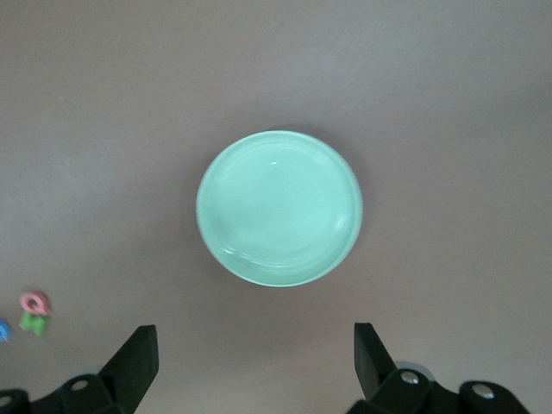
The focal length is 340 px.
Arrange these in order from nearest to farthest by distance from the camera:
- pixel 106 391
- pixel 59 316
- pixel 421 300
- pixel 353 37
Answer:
pixel 106 391 → pixel 353 37 → pixel 421 300 → pixel 59 316

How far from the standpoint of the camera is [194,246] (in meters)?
0.45

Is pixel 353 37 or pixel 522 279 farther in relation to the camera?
pixel 522 279

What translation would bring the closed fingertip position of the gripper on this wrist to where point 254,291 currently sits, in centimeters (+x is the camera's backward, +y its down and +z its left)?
(-29.8, 5.5, 2.1)

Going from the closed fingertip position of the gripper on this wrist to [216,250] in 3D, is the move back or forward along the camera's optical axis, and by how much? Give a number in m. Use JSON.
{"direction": "forward", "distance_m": 0.263}

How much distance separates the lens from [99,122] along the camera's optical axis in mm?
404

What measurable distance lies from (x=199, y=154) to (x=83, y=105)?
151mm

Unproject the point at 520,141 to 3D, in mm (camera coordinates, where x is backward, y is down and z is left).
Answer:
(-390, -79, -286)

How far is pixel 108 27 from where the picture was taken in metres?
0.37

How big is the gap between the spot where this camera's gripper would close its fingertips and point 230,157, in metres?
0.27

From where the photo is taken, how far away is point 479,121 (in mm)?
386

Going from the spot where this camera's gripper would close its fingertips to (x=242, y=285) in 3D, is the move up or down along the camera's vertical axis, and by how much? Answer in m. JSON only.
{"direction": "down", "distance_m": 0.047}

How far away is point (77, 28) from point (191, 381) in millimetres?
500

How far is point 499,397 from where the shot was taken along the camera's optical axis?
9.2 centimetres

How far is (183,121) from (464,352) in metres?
0.50

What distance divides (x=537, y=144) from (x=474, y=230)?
0.12 meters

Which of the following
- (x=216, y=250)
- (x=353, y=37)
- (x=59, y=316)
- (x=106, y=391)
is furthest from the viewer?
(x=59, y=316)

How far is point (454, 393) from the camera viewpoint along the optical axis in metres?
0.10

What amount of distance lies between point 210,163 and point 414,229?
0.27m

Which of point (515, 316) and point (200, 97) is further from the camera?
point (515, 316)

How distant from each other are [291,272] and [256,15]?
310 millimetres

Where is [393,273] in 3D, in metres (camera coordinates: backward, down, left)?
(-0.446, 0.088, -0.155)

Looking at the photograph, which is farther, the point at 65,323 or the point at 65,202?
the point at 65,323

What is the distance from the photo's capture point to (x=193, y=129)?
40.3cm

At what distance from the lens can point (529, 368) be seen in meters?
0.48

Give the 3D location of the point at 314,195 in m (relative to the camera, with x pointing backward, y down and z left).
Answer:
(-0.416, -0.016, -0.045)

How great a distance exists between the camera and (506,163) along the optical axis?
1.306 feet
